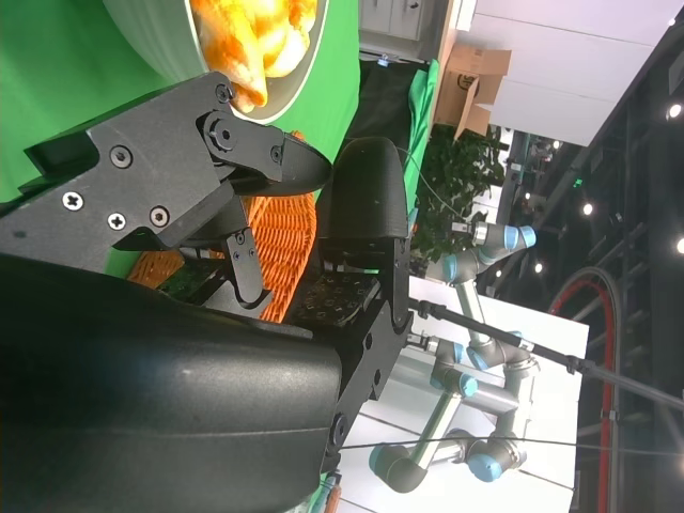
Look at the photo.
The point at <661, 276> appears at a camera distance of 363.0 centimeters.
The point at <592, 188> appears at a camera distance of 504.9 centimeters.
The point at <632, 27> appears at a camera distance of 207.6 centimeters.
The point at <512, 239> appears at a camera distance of 130.7 centimeters.
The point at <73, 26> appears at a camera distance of 22.9 centimeters.
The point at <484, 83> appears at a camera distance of 227.7 centimeters.
